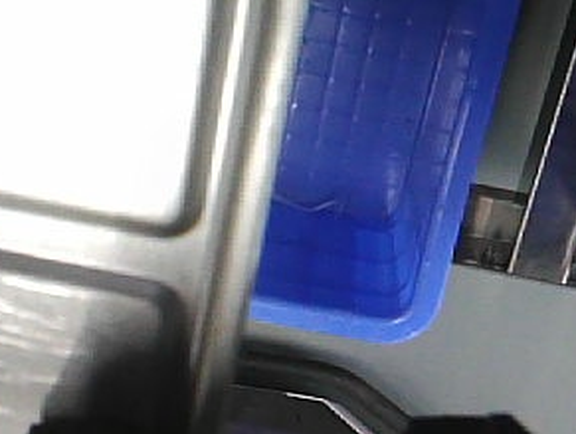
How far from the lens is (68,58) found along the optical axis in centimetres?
10.3

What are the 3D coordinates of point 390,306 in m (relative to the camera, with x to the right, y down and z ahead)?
(0.063, 0.055, 0.603)

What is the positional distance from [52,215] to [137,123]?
15mm

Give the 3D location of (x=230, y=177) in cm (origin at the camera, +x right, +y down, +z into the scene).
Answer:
(-0.6, -0.4, 10.6)

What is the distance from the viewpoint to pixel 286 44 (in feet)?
0.33

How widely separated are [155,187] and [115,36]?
1.7 cm

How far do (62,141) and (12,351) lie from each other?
2.7 centimetres

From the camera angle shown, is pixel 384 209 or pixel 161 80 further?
pixel 384 209

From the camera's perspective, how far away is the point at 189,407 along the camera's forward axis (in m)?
0.11

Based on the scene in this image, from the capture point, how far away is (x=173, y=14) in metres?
0.10

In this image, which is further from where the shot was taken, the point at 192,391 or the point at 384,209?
the point at 384,209

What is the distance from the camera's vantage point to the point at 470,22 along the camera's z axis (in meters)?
0.53

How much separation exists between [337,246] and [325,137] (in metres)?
0.09

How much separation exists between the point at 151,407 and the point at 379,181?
1.843 ft

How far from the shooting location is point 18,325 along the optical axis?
4.47 inches

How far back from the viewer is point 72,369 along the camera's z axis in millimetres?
114

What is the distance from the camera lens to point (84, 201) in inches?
4.26

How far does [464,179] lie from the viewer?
53.1 centimetres

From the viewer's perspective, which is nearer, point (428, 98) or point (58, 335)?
point (58, 335)

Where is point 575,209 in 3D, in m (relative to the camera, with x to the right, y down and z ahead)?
(0.174, -0.005, 0.600)
